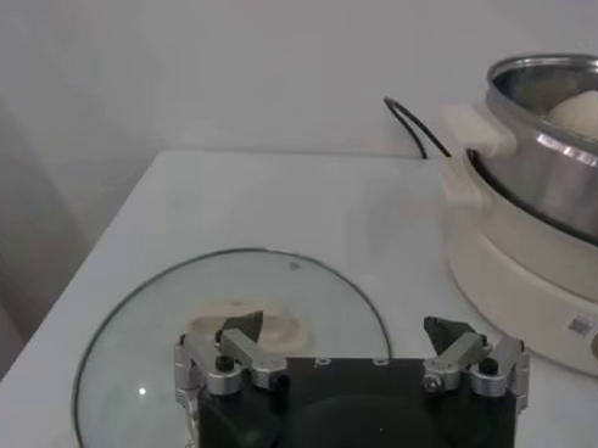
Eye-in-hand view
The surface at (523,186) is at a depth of 32.8 cm.
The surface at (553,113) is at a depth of 41.8 cm.
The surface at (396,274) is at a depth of 47.2 cm.
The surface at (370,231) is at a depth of 53.3 cm.
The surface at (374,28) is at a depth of 56.6 cm.
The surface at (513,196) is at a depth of 33.9 cm.
